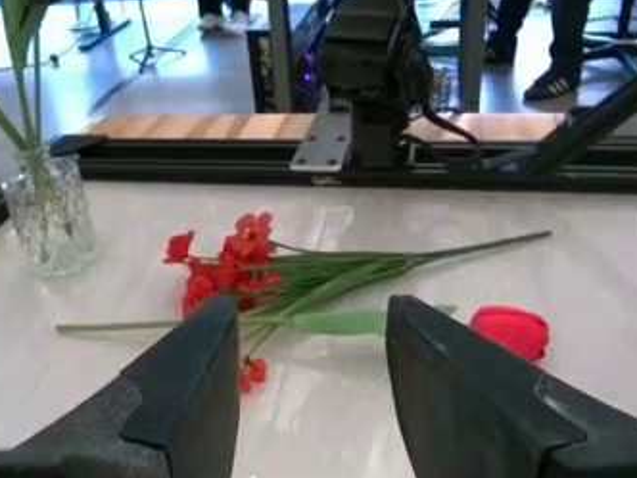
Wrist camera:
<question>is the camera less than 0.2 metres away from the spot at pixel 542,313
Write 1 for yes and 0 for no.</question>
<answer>0</answer>
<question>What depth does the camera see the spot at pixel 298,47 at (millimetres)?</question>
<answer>roughly 2099 millimetres</answer>
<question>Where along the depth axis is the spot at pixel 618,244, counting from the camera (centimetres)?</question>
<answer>roughly 50.4 centimetres</answer>
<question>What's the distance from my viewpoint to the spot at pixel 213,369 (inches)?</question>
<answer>roughly 3.0 inches</answer>
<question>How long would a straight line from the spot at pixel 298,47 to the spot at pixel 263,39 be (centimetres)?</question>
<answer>roughly 55.5 centimetres</answer>
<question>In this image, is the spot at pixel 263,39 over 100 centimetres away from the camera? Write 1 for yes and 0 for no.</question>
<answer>1</answer>
